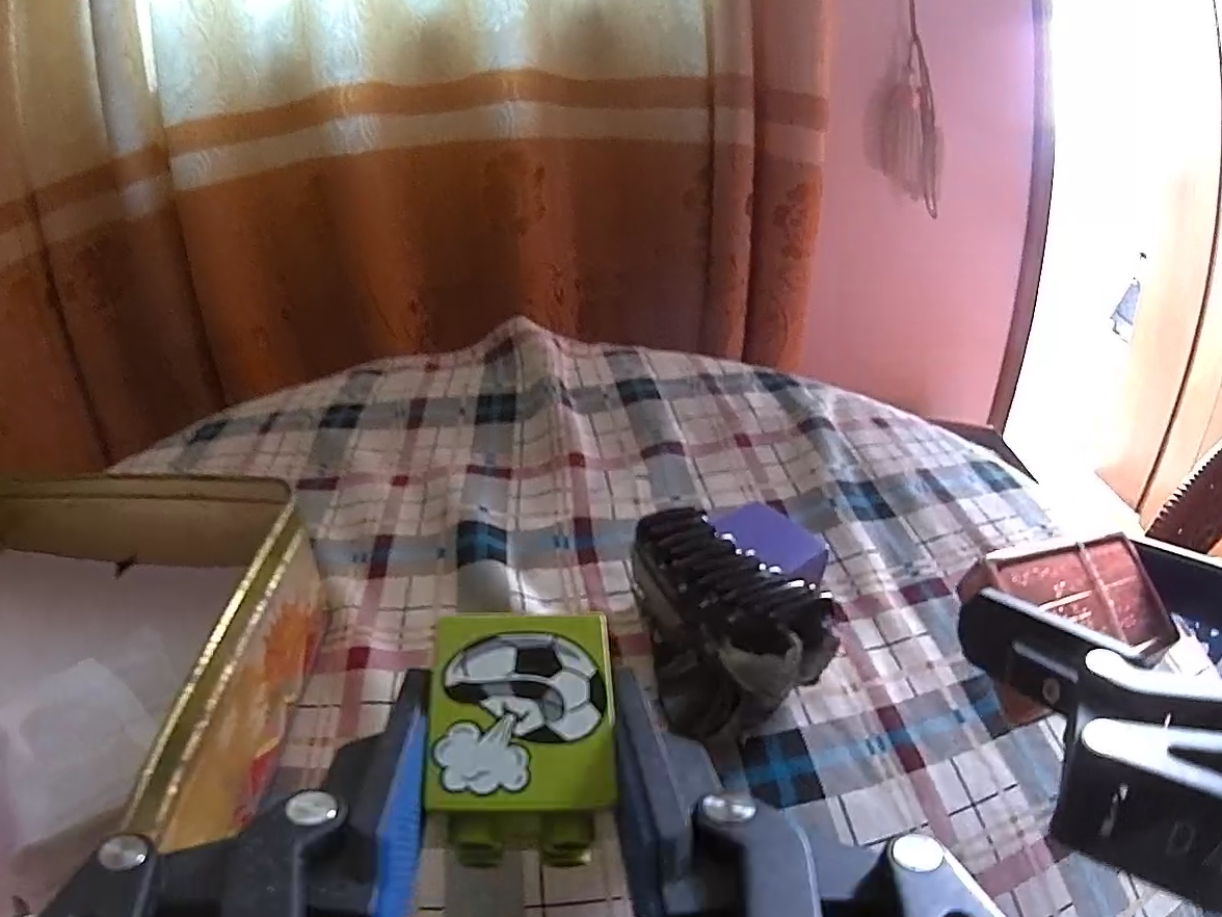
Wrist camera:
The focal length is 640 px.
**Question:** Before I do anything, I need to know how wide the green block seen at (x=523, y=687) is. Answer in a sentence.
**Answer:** A grasp on the green block seen at (x=523, y=687) requires a jaw opening of about 3.1 centimeters.

